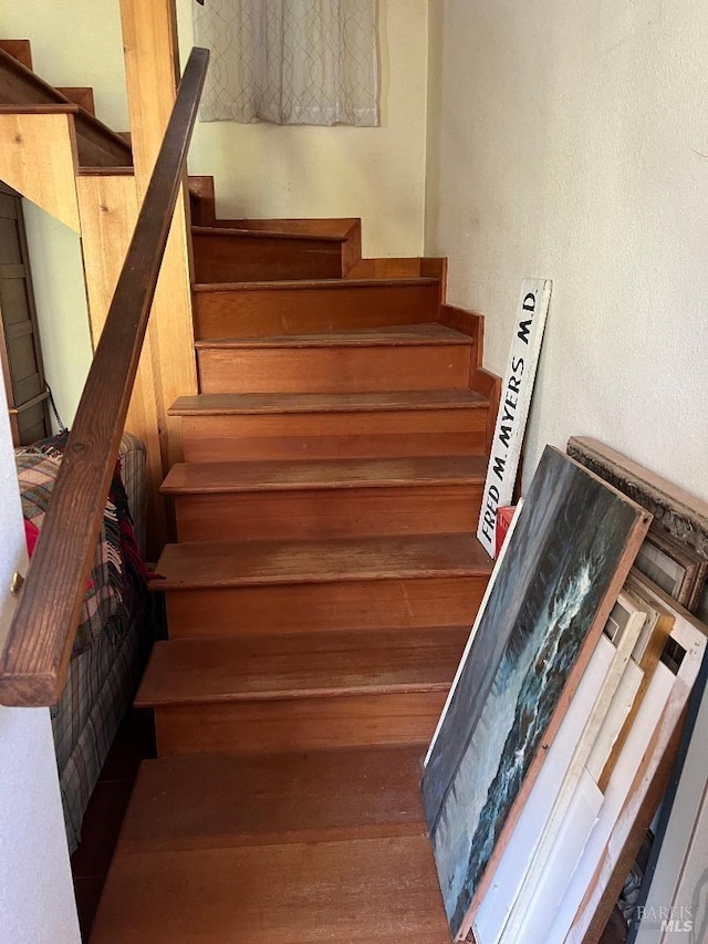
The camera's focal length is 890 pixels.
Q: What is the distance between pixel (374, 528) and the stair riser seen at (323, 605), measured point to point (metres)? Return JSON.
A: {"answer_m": 0.32}
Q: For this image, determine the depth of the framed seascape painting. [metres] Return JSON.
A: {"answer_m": 1.90}
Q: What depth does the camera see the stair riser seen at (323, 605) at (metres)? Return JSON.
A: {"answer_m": 2.48}
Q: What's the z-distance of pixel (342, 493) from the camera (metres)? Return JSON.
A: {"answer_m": 2.62}
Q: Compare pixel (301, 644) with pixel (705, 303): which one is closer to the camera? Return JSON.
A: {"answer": "pixel (705, 303)"}
